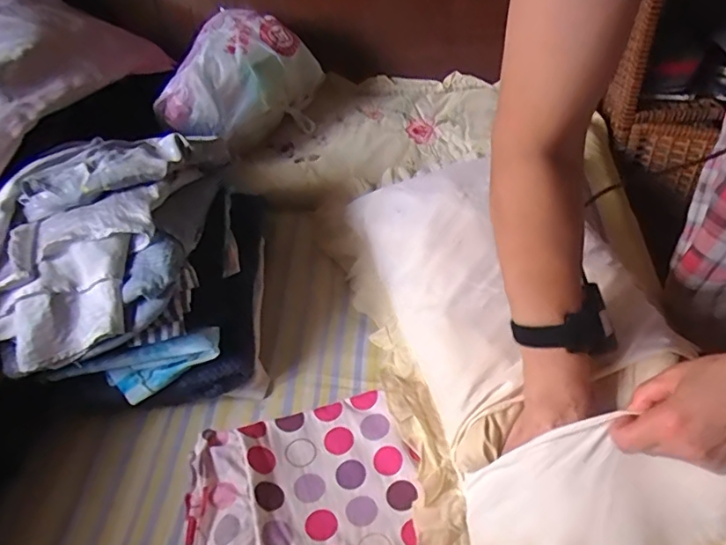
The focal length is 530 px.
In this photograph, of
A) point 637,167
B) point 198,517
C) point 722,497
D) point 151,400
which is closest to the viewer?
point 722,497

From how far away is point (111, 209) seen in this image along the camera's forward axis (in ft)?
1.973

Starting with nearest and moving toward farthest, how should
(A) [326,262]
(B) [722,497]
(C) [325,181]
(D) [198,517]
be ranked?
1. (B) [722,497]
2. (D) [198,517]
3. (A) [326,262]
4. (C) [325,181]

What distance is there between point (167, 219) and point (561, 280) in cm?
42.1

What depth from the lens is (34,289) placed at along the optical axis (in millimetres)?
566

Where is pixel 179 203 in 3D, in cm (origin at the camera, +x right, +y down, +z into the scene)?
(-21.3, -8.1, 64.1)

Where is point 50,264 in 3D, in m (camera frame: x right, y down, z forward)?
(-0.322, -0.008, 0.574)

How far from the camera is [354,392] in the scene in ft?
2.172

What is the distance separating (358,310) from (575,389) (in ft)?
1.111

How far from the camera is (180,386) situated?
63.1 cm

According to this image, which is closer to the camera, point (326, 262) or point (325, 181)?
point (326, 262)

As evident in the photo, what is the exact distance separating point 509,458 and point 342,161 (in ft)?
1.952

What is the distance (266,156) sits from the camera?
938mm

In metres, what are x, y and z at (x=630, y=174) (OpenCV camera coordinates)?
(0.515, -0.188, 1.000)

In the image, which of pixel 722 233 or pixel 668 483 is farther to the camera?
pixel 722 233

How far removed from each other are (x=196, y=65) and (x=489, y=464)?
2.308 feet

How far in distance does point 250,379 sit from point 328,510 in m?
0.191

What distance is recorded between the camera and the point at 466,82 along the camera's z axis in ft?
3.401

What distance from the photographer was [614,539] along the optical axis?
441mm

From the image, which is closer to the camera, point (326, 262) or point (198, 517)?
point (198, 517)

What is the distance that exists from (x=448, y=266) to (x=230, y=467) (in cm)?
32.6

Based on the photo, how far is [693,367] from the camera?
1.376ft

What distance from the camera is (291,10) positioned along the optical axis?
106.4cm
